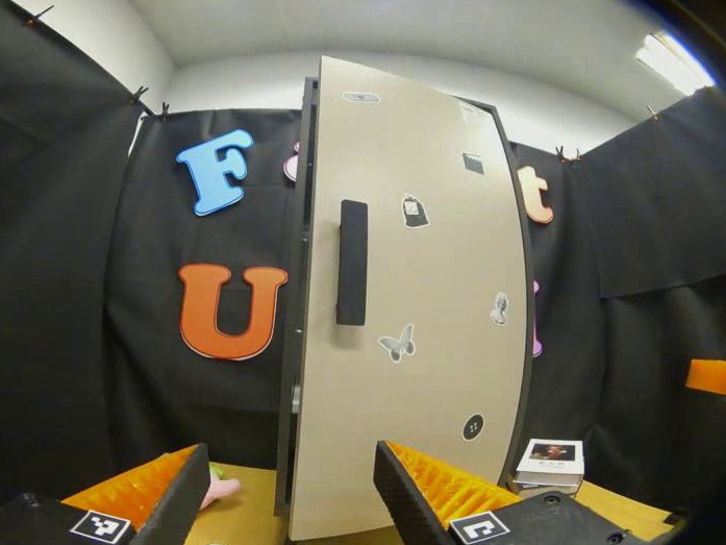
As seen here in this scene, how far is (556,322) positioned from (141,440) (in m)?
1.342

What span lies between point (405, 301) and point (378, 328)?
5.0 cm

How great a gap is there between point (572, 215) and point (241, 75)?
1.642 metres

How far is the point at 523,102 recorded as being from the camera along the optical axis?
53.00 inches

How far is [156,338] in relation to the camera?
2.446ft

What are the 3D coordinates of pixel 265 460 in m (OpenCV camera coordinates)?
(-0.241, 0.564, 0.724)

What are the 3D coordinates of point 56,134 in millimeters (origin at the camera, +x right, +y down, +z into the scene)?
(-792, -470, 541)

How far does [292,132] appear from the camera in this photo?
1.046 m

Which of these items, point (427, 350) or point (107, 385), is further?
point (107, 385)

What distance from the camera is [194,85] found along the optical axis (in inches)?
52.00

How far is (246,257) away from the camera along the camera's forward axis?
869 mm

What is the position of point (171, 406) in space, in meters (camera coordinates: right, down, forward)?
(-0.501, 0.406, 0.712)

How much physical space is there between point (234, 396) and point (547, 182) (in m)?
1.297

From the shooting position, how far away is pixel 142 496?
2.72 inches

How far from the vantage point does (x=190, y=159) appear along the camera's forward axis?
0.932 m

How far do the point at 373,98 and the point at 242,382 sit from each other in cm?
76.6

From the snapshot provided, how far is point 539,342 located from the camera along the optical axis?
950 mm

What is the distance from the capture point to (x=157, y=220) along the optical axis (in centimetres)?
84.5

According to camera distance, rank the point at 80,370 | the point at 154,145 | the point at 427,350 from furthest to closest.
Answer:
1. the point at 154,145
2. the point at 80,370
3. the point at 427,350

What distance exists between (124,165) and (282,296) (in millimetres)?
719

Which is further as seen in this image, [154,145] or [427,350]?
[154,145]

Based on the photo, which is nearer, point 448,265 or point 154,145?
point 448,265

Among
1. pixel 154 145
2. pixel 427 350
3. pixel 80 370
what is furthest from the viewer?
pixel 154 145
